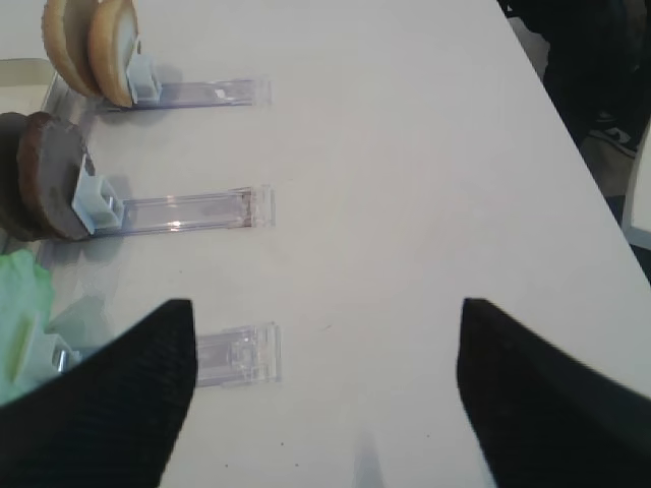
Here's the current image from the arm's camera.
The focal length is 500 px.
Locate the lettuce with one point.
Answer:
(19, 315)
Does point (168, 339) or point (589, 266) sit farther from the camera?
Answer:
Point (589, 266)
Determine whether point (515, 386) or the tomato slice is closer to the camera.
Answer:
The camera can't see the tomato slice from here.
